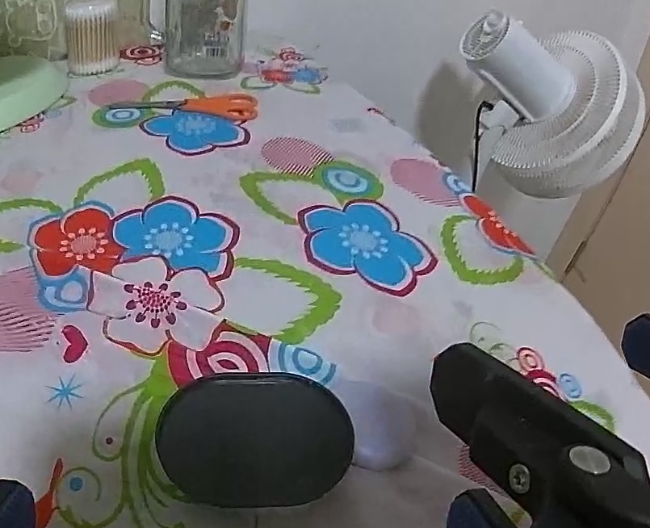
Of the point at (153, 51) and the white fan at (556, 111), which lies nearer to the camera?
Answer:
point at (153, 51)
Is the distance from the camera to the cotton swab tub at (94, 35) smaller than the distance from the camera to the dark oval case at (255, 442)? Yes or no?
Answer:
no
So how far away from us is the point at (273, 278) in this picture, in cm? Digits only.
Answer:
26.0
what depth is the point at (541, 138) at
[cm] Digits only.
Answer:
65.1
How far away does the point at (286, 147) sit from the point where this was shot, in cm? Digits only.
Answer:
36.8
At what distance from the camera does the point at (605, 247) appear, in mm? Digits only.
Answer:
1150
